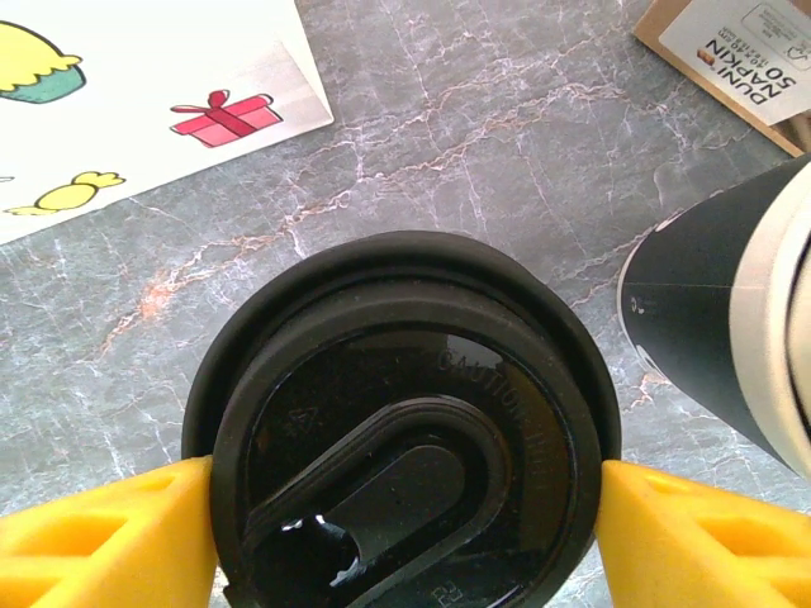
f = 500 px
To line up with the dark white-rimmed cup at (729,317), the gripper must shift right.
To line the gripper up with the round black lid at (406,418), it should move 0.1 centimeters to the left and 1.8 centimeters up.
